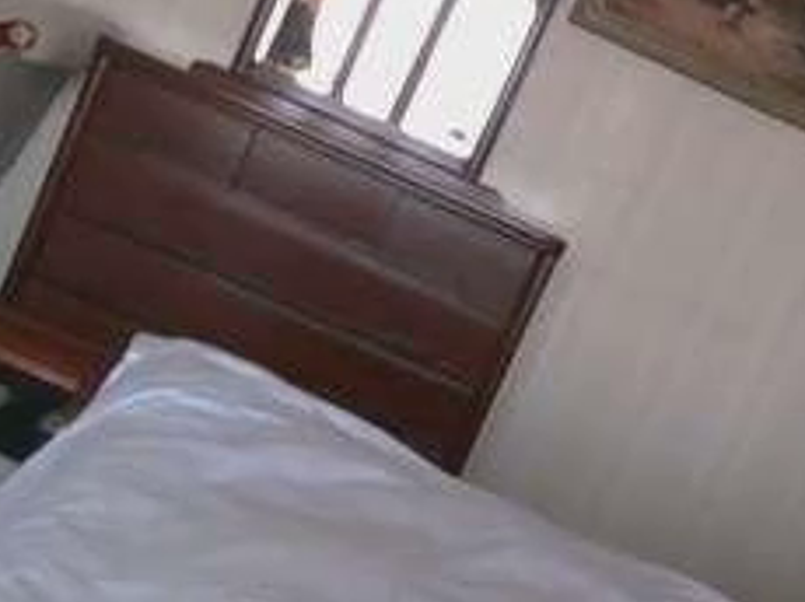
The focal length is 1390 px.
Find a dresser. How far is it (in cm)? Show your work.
Location: (211, 211)
Edges: (56, 164), (514, 349)
Apparent span = sqrt((514 - 56)**2 + (349 - 164)**2) = 494 px
Physical span ~ 113.3 cm
Depth = focal length * physical span / apparent span = 1390 * 113.3 / 494 = 318.8 cm
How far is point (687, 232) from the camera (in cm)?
369.9
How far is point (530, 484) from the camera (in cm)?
377.8
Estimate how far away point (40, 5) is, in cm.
289.3
